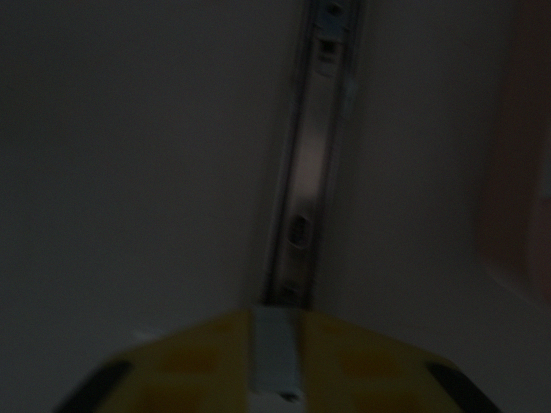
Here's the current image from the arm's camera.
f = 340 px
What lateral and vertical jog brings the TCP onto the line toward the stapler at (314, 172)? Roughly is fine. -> Move 1 cm right and 4 cm up to align with the stapler at (314, 172).
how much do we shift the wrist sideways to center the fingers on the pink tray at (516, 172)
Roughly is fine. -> 7 cm right.
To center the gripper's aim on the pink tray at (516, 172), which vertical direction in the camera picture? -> Looks like up.
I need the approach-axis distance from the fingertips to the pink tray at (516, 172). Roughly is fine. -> It's 2 cm.
